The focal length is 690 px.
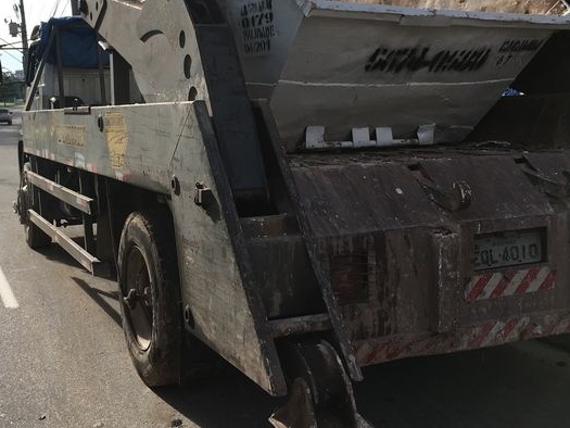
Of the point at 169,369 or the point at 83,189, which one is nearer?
the point at 169,369

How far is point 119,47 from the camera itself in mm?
4576

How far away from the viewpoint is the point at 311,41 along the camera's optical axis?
11.9 feet

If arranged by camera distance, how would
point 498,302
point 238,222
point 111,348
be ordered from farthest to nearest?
1. point 111,348
2. point 498,302
3. point 238,222

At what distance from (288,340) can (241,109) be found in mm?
1105

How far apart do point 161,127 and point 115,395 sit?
1760 millimetres

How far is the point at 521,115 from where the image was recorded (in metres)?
4.79

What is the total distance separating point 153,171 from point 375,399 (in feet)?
6.08

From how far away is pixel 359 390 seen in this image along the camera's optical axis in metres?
4.22

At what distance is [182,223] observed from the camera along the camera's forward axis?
334 centimetres

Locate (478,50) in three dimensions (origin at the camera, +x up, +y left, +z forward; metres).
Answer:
(1.00, -1.17, 4.23)

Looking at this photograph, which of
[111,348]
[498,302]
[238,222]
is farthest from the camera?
[111,348]

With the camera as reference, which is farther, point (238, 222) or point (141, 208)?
point (141, 208)

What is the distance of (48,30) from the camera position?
690cm

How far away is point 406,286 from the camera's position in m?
3.25

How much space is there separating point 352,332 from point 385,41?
1687 millimetres

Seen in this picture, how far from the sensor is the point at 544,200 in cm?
362

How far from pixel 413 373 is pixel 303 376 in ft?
6.45

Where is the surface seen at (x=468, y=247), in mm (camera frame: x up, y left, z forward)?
(-154, -868, 3355)

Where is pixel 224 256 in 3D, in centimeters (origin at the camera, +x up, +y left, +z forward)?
(-18, 26, 296)

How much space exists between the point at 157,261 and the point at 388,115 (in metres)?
1.81

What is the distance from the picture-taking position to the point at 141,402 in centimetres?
410
